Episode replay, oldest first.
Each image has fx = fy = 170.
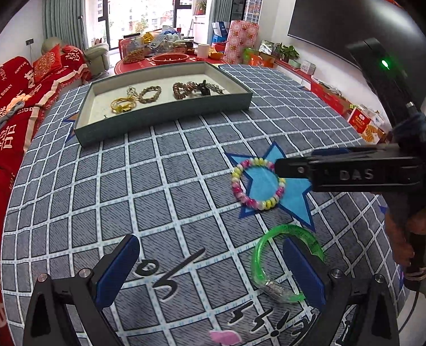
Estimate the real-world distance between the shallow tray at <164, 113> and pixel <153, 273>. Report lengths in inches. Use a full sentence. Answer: The vector from the shallow tray at <164, 113> to pixel <153, 273> has a length of 8.2 inches.
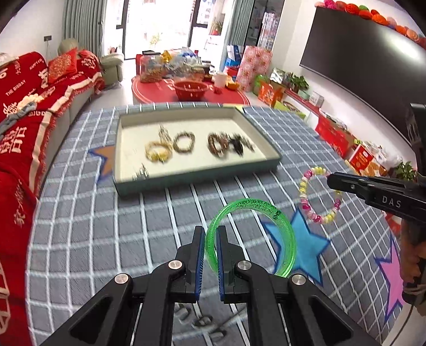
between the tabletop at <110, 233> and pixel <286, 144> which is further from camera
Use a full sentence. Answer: From the camera's viewpoint, the farther of the tabletop at <110, 233> and pixel <286, 144> is pixel <286, 144>.
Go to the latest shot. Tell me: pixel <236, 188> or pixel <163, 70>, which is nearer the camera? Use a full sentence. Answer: Between pixel <236, 188> and pixel <163, 70>, the one closer to the camera is pixel <236, 188>.
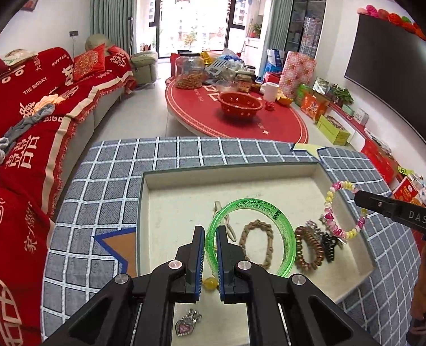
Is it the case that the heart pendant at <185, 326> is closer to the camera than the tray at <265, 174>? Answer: Yes
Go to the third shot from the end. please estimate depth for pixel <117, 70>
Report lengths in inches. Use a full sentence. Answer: Along the camera's viewing axis, pixel <117, 70> is 31.6 inches out.
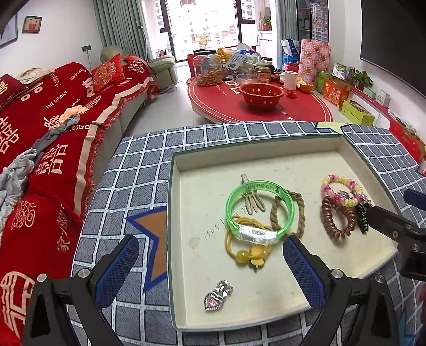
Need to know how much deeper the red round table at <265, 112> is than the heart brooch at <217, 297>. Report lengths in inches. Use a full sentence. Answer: How much farther the red round table at <265, 112> is than the heart brooch at <217, 297> from the camera: 19.6 inches.
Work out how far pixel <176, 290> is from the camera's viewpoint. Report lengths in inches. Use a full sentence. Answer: Pixel <176, 290> appears at a camera distance of 4.9 inches.
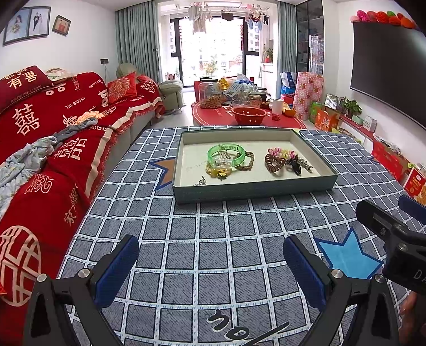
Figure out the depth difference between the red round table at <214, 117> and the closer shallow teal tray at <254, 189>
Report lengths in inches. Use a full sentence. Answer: From the viewpoint, the red round table at <214, 117> is farther than the shallow teal tray at <254, 189> by approximately 29.3 inches.
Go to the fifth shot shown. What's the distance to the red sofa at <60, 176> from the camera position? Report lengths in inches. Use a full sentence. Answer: Seen from the camera, the red sofa at <60, 176> lies at a depth of 23.1 inches.
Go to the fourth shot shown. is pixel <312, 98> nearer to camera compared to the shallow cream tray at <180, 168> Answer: No
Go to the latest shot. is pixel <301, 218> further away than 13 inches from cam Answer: No
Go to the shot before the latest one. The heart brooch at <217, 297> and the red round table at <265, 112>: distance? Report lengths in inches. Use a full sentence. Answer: The distance from the heart brooch at <217, 297> to the red round table at <265, 112> is 25.2 inches.
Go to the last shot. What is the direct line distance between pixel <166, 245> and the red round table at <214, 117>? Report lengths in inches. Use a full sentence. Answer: The red round table at <214, 117> lies at a distance from pixel <166, 245> of about 35.6 inches.
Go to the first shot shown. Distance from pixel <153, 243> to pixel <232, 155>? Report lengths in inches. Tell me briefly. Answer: Straight-line distance, pixel <232, 155> to pixel <153, 243>: 5.5 inches.
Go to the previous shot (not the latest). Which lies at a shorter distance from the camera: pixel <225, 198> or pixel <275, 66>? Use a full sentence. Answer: Comparing pixel <225, 198> with pixel <275, 66>, the nearer to the camera is pixel <225, 198>.
